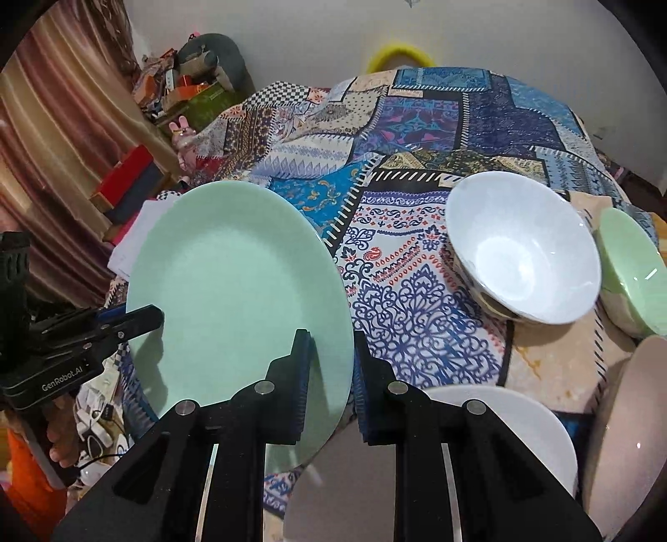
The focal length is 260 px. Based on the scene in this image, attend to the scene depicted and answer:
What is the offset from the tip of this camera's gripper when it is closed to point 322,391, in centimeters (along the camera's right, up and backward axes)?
(-0.3, -1.5, 2.1)

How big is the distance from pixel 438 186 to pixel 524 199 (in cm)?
8.9

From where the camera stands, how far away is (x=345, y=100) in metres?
0.539

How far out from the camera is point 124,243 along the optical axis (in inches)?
22.56

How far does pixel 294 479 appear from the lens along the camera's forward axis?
14.3cm

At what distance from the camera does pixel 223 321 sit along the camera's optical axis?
0.144 meters

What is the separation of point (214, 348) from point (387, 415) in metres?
0.114

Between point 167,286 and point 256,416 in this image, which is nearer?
point 256,416

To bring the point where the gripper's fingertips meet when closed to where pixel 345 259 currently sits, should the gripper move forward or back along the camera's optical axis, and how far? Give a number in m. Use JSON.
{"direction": "forward", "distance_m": 0.103}

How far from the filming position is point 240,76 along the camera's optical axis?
3.516ft

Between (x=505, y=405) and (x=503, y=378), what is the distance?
2.5 centimetres

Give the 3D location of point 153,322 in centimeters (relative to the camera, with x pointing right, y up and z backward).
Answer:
(-12.1, -3.1, -15.0)

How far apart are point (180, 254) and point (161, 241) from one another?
2.0 cm

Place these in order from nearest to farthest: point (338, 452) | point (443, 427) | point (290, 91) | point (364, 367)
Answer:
point (443, 427)
point (364, 367)
point (338, 452)
point (290, 91)

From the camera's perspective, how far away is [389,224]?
0.242 metres

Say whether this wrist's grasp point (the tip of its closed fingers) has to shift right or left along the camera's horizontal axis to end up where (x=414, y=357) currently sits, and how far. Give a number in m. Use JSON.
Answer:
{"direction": "right", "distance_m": 0.058}

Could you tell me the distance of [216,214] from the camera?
0.471 ft

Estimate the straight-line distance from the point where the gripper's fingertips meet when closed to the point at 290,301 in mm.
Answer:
31

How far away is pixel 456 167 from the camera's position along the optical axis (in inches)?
11.02

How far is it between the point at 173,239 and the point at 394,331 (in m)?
0.169

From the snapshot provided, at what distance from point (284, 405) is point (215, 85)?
62.75 inches

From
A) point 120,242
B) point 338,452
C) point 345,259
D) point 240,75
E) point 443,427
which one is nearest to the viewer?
point 443,427

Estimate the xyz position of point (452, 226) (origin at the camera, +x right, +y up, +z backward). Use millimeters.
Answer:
(86, 35, -159)

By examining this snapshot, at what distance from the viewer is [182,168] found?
80.4 cm

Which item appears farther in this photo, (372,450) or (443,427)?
(372,450)

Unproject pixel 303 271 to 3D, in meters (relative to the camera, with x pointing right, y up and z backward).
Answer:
(-0.011, 0.003, -0.124)
